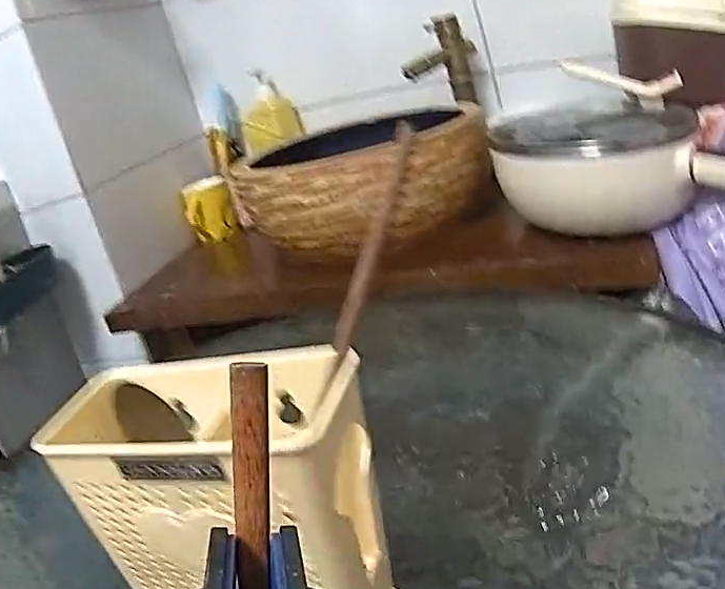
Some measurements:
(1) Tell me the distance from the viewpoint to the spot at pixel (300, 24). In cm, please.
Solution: Roughly 114.8cm.
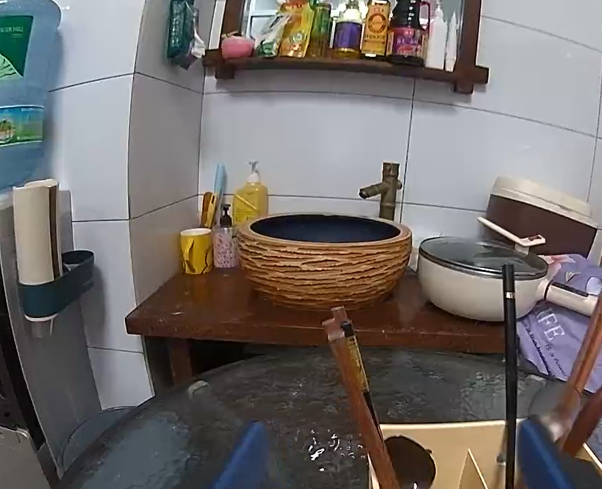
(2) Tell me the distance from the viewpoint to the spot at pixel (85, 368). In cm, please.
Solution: Roughly 87.8cm.
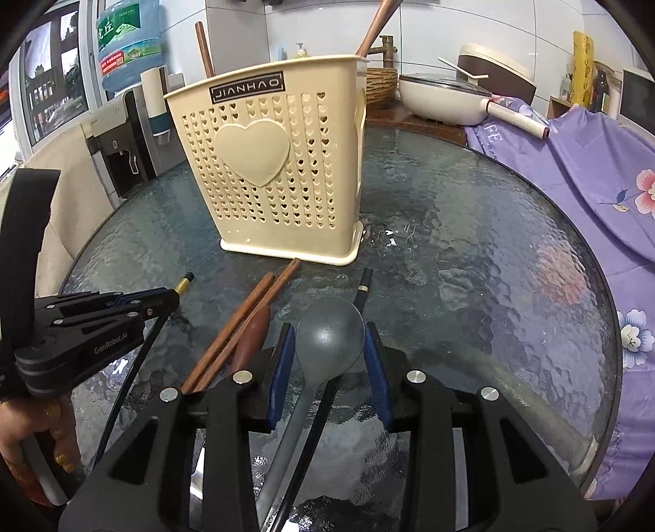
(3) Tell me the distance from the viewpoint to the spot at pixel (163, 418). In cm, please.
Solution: Roughly 5.2cm.
